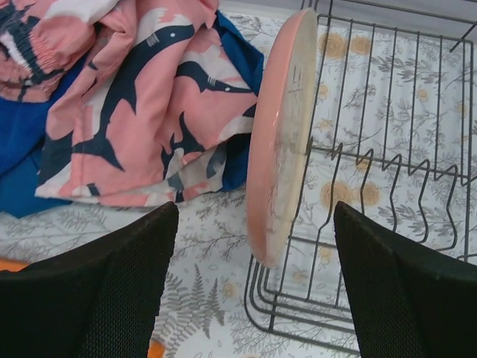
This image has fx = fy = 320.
Check whether the pink plate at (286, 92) lies right of the TCP. Answer yes or no. -> yes
What's the forward offset of the pink plate from the fingertips along the tool axis? -> approximately 2.8 inches
